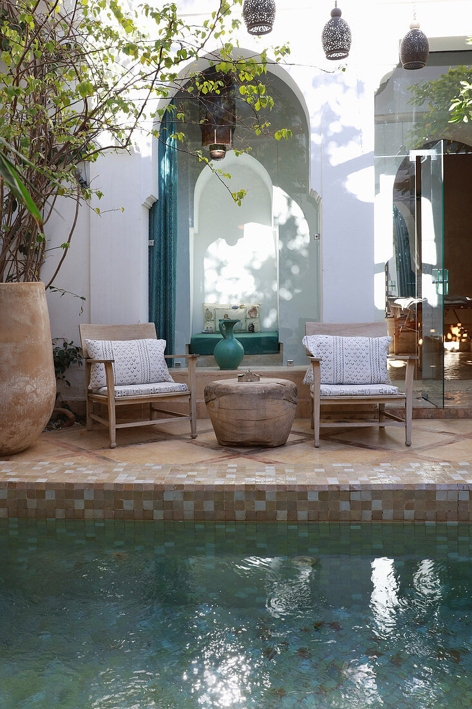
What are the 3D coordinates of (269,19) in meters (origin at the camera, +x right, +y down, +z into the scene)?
(0.25, -2.52, 4.61)

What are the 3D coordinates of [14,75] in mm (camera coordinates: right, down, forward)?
(-1661, -2088, 4598)

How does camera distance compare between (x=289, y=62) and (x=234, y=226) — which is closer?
(x=289, y=62)

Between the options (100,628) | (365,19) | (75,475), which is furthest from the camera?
(365,19)

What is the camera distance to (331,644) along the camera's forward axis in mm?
2027

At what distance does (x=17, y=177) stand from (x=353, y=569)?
2.06 meters

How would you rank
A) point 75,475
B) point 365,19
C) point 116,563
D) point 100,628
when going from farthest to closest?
1. point 365,19
2. point 75,475
3. point 116,563
4. point 100,628

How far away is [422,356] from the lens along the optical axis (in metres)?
5.93

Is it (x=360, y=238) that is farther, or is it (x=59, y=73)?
(x=360, y=238)

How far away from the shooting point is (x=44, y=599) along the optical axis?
7.82ft

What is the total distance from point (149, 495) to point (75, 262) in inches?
124

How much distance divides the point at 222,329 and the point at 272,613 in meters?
3.84

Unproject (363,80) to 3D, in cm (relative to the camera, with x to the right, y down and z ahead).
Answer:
(118, -254, 569)

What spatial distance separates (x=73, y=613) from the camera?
89.2 inches

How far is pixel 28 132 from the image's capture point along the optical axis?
4473 millimetres

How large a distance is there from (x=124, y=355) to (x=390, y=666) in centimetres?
336

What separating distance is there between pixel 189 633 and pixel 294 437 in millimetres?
2730

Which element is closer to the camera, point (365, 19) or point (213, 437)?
point (213, 437)

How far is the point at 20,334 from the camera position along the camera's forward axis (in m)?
4.04

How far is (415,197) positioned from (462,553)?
13.3 ft

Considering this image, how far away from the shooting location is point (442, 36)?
561 cm

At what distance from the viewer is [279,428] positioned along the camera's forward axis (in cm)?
429

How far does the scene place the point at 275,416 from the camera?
4242 mm
